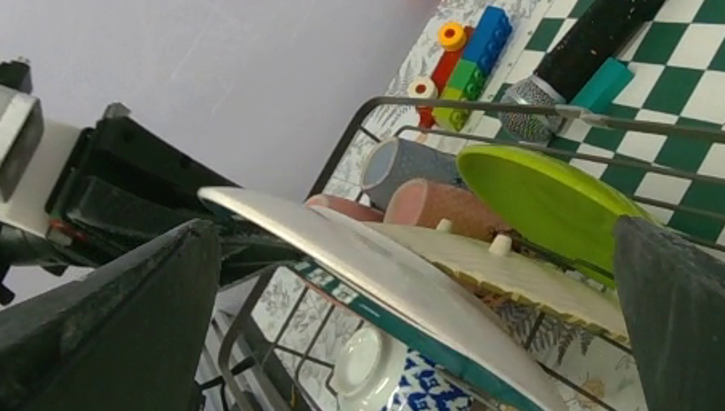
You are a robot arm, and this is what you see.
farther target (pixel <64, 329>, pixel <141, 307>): pixel <141, 307>
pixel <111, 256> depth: 14 in
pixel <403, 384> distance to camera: 18 in
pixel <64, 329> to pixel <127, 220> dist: 11 in
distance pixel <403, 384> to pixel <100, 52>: 23 in
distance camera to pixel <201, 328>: 6 in
